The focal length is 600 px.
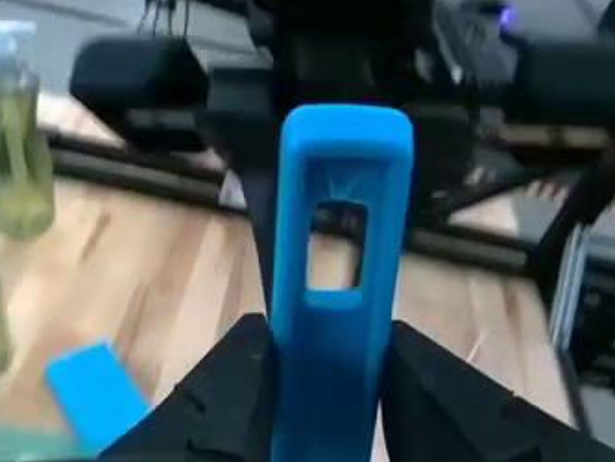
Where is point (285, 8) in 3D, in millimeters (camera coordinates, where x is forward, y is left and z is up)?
(179, 7, 66)

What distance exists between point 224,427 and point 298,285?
0.104 feet

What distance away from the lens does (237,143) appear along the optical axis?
7.95 inches

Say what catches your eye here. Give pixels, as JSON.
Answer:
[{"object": "slim blue brush", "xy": [333, 254]}]

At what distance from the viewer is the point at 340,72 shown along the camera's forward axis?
0.19m

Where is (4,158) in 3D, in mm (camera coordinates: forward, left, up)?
(625, 325, 78)

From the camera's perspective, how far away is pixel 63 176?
0.78m

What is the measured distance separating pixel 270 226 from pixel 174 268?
1.756ft

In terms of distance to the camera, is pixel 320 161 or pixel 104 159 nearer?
pixel 320 161

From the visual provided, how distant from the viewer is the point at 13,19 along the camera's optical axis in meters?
2.68

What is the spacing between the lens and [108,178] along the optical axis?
30.93 inches

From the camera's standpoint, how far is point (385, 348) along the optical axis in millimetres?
98

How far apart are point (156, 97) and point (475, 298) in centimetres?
81.7

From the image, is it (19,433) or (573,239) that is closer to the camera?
(19,433)

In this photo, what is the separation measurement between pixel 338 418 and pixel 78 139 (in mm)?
803

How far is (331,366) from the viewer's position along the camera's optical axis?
3.84 inches

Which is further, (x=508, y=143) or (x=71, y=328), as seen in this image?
(x=71, y=328)

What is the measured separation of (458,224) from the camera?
0.90m
